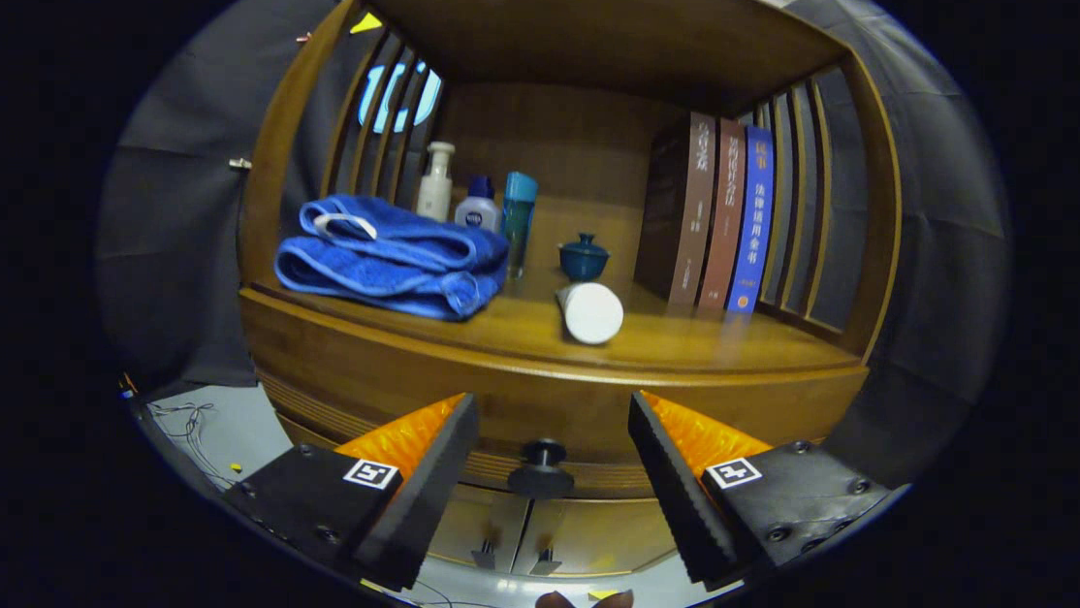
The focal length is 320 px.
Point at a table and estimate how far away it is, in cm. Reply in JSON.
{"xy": [706, 342], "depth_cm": 21.5}
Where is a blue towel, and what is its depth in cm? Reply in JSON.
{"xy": [386, 254], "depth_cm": 20.1}
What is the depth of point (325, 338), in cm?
15.6
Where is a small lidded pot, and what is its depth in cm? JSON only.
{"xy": [584, 256], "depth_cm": 39.3}
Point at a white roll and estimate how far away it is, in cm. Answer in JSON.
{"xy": [592, 313], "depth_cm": 18.8}
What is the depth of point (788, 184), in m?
0.321
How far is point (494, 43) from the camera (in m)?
0.323
